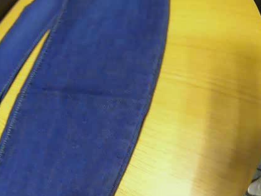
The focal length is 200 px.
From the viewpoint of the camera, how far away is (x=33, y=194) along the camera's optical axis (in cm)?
17.9

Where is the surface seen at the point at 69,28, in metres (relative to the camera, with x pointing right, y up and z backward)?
(-0.088, 0.135, -0.304)

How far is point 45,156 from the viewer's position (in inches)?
7.92

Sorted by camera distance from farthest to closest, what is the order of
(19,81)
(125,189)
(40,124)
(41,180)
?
(19,81) > (40,124) > (41,180) > (125,189)

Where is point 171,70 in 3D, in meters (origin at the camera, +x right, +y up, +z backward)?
(0.042, 0.031, -0.195)

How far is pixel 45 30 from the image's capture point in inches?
13.63

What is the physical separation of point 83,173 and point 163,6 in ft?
0.812

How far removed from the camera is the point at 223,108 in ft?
0.521

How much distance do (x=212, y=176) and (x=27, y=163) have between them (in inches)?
8.15

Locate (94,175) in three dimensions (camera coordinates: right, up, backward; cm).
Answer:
(-3.0, -8.0, -16.9)

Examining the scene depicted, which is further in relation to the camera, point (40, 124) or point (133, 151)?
point (40, 124)

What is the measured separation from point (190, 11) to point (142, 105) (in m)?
0.154

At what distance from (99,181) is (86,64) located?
160 millimetres

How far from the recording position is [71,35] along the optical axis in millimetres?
291

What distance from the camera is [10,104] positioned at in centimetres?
28.7

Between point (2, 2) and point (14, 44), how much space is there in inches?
16.10

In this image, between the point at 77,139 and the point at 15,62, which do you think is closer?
the point at 77,139

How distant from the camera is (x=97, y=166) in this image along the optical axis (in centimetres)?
17.3

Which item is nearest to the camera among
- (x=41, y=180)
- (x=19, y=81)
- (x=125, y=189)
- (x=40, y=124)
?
(x=125, y=189)

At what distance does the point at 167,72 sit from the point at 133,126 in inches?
2.71

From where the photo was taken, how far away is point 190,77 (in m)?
0.184

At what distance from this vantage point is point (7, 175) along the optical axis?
0.684 feet

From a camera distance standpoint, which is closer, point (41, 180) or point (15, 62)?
point (41, 180)
